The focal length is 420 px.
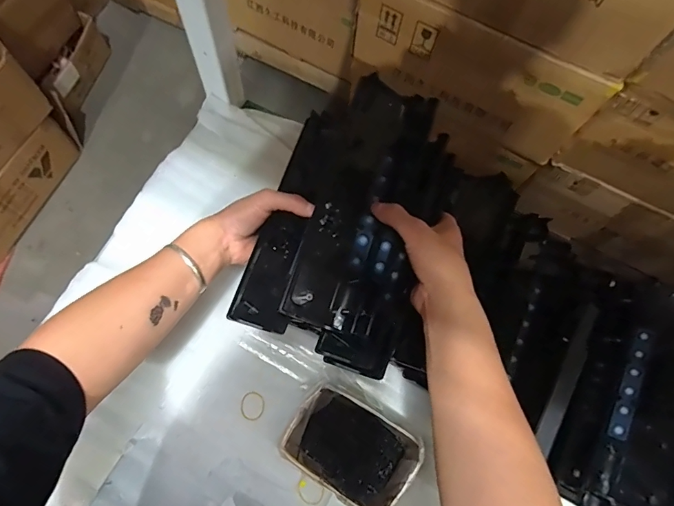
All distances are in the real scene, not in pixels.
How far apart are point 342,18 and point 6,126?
0.986 metres

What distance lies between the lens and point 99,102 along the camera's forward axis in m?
1.583

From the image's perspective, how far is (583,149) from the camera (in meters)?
1.029

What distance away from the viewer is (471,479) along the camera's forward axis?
27.6 centimetres

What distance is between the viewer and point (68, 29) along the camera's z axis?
1.429m

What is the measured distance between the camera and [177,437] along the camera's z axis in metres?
0.467

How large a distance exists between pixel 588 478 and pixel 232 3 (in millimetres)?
1575

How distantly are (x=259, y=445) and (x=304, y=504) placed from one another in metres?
0.081

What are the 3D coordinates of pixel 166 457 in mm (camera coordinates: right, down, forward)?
(-194, 234, 459)

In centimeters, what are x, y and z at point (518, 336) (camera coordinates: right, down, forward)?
(20.1, 9.5, 47.5)

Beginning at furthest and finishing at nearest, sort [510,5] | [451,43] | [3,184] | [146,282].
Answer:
1. [3,184]
2. [451,43]
3. [510,5]
4. [146,282]

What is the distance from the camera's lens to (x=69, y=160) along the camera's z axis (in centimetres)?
140.1

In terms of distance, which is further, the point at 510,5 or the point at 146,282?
the point at 510,5

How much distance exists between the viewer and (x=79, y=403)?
317 millimetres

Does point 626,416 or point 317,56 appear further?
point 317,56

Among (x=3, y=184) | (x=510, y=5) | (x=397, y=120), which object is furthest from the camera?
(x=3, y=184)

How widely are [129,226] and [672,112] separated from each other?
38.67 inches

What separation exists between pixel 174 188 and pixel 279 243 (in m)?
0.215

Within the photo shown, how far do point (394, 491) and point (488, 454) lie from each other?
16.7 centimetres

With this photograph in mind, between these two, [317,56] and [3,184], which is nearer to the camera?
[3,184]

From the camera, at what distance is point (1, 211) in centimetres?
123.2

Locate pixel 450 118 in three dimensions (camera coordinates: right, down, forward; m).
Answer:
(0.283, -0.338, 1.090)

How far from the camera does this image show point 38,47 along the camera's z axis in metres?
1.334
